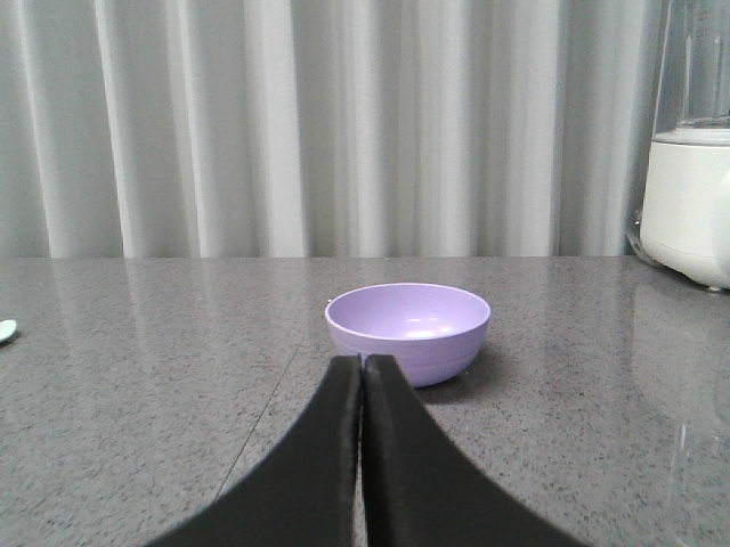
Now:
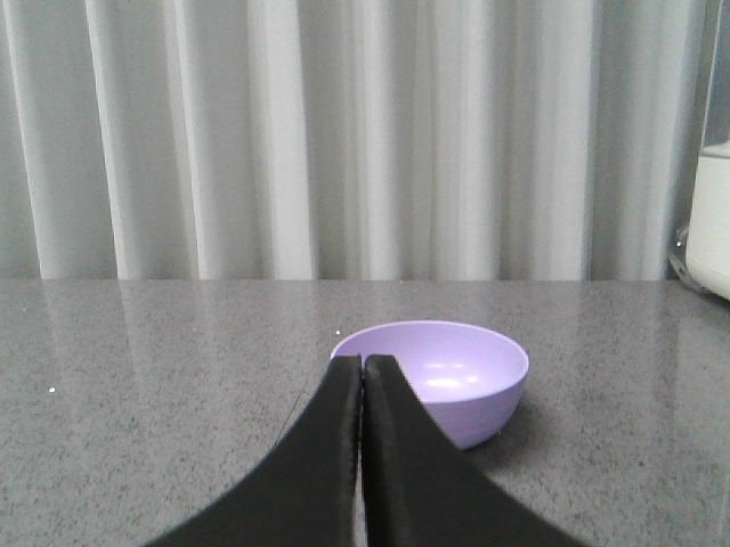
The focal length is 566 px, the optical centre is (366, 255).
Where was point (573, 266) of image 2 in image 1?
[541, 243]
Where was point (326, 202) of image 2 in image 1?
[318, 186]
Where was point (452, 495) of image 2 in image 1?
on the gripper
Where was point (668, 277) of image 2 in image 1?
[626, 253]
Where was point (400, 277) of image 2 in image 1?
[386, 253]
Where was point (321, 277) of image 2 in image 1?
[313, 254]
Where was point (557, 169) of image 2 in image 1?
[527, 155]
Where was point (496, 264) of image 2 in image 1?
[473, 242]
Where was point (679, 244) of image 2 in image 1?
[637, 223]
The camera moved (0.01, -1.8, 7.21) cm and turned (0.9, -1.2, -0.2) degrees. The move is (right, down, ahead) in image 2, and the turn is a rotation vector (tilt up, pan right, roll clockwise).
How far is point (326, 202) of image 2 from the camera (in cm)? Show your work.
Match in image 1: (318, 186)
Lens distortion: small
Without the rotation = (318, 186) rotated by (-0.9, 1.2, 0.2) degrees = (330, 195)
Disparity in y = 195 - 202 = -7 px, too small to triangulate
Depth: about 80.4 cm
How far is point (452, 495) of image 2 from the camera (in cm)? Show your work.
Match in image 1: it moves with the camera, so can't triangulate
Depth: about 7.0 cm
